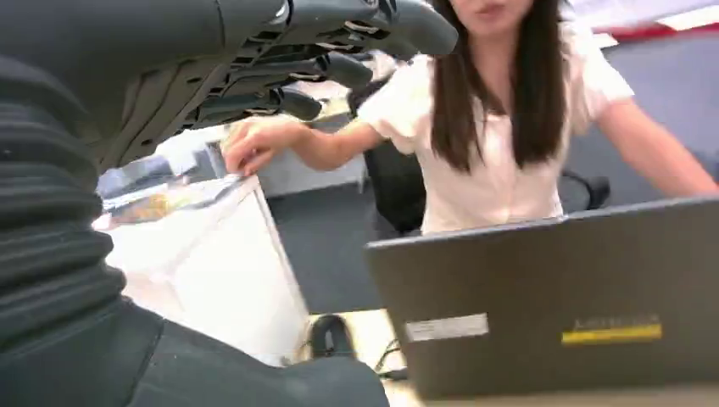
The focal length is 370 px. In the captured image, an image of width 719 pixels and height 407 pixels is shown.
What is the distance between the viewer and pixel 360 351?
0.46m
